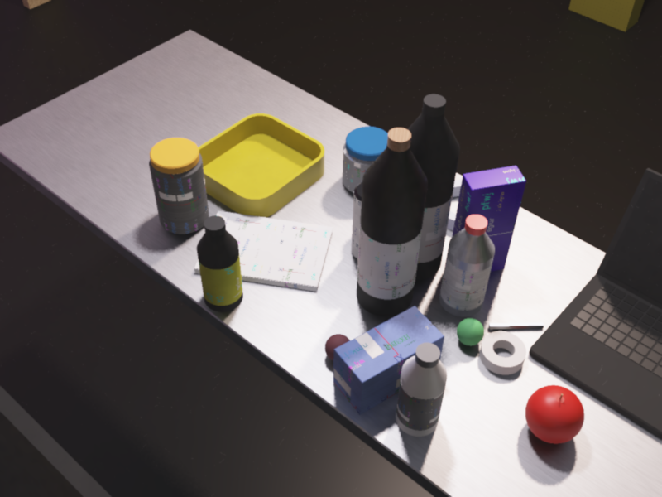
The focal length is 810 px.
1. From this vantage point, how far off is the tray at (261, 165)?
The camera is 1.46 m from the tray at (261, 165).
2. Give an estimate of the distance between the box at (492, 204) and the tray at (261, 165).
Looks like 0.47 m.
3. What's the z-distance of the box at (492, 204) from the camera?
About 1.18 m.
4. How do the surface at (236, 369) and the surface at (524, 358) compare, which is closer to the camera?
The nearer one is the surface at (524, 358).
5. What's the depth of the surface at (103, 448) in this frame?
Looks like 2.01 m.
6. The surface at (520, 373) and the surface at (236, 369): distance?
I get 1.17 m.
